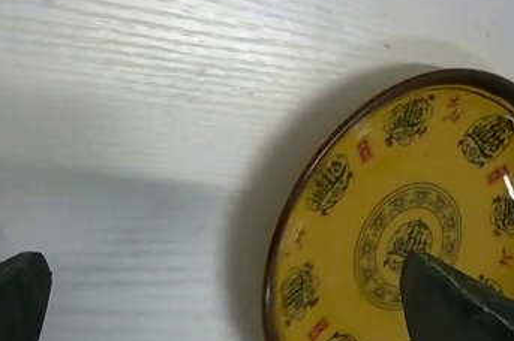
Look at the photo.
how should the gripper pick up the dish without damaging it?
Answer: grip it gently by the rim and keep it level, since it could chip or break if dropped.
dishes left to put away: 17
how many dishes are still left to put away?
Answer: there are 17 dishes left to put away.
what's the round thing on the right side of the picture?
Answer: it's a yellow plate with a dark brown rim and black and red decorations.
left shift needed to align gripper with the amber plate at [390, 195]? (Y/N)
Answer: N
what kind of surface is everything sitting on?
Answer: a white, wood-grained tabletop
